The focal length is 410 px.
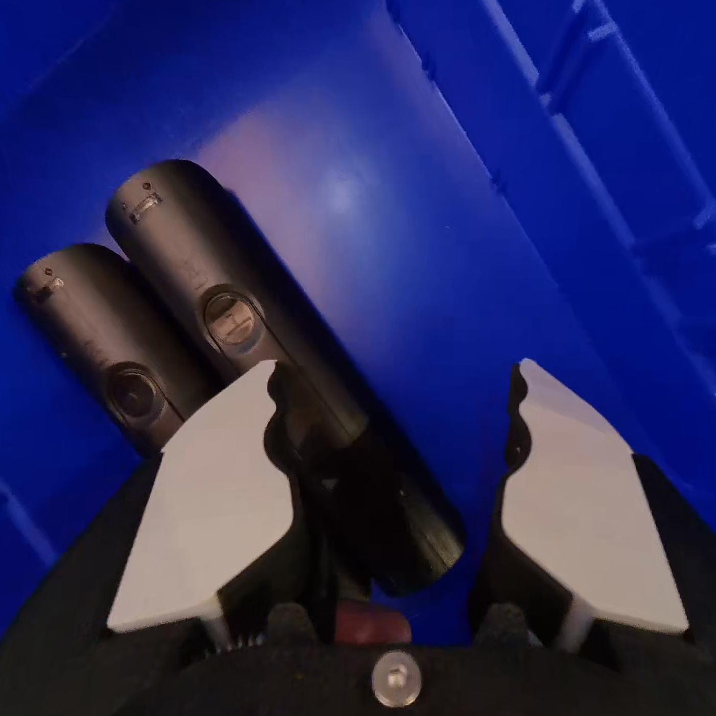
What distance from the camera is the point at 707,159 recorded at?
7.2 cm

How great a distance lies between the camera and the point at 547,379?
10.7 centimetres

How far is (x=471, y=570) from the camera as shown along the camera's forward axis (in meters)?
0.160

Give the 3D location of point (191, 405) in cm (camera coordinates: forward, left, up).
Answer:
(15.9, 5.9, -1.9)

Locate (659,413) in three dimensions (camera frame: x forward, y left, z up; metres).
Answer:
(0.128, -0.103, -0.019)

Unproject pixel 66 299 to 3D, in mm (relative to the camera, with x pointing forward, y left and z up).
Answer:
(161, 101, 19)

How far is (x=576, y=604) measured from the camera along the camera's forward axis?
0.054 metres

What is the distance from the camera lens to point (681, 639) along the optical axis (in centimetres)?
4.9

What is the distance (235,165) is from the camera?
0.170 m

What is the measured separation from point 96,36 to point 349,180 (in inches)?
4.26

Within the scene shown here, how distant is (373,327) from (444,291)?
0.030 metres

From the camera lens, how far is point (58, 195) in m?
0.182

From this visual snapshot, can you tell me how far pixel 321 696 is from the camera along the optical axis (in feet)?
0.146

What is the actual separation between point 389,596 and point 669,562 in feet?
0.374

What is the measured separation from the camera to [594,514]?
0.221 ft

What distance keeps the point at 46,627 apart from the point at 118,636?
0.42 inches

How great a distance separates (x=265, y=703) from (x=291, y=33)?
0.196 metres
